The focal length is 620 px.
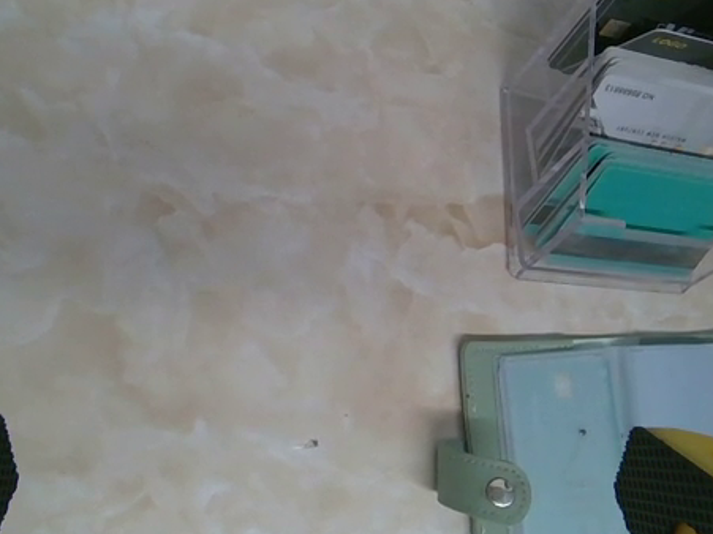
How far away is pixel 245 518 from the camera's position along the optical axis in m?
0.233

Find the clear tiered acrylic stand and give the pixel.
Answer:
(520, 184)

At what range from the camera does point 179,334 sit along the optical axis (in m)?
0.233

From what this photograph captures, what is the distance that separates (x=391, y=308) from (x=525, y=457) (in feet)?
0.279

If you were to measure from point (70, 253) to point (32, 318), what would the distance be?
0.087 ft

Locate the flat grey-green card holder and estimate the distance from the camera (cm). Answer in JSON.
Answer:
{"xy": [607, 436], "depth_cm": 29.0}

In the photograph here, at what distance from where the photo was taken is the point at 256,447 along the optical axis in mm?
238

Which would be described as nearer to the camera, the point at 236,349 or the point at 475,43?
the point at 236,349

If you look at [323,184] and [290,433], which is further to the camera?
[323,184]

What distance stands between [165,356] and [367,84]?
0.148 m

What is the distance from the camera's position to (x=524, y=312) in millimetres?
293

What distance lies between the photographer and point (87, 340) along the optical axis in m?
0.221

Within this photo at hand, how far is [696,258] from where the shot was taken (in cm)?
31.1

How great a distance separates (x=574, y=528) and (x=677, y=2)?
0.224 metres

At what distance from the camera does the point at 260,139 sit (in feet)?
0.843

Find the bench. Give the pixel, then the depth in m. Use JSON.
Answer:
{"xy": [133, 160], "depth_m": 0.236}

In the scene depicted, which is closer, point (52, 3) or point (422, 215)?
point (52, 3)

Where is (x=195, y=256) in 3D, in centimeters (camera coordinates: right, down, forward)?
(-6.3, -0.4, 24.0)

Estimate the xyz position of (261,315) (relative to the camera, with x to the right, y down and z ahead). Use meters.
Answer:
(-0.038, 0.019, 0.246)

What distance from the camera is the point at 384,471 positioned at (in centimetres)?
25.6
